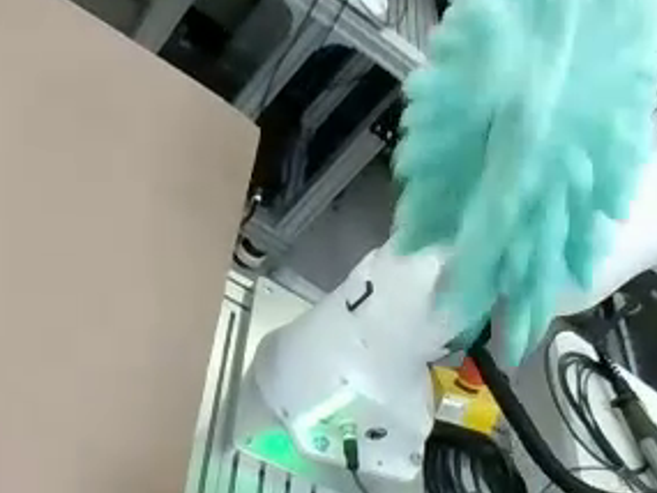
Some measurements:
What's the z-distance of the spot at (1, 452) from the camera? The range from the camera to the spot at (1, 452) is 48.5 centimeters.
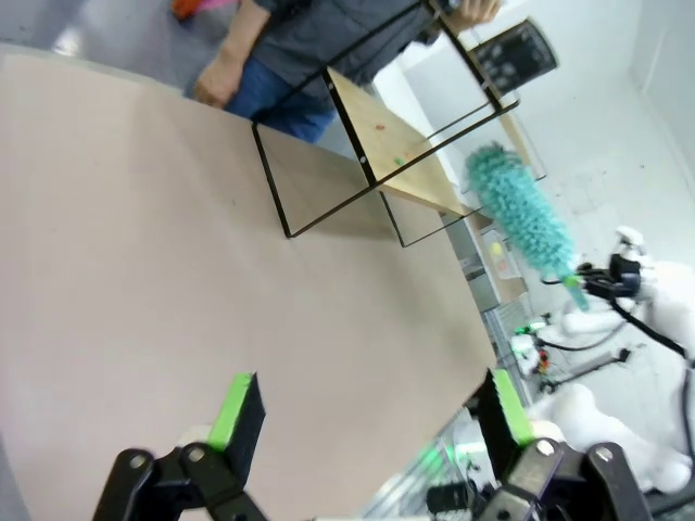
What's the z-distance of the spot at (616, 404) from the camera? The range from the camera to the spot at (616, 404) is 227.8 centimeters.
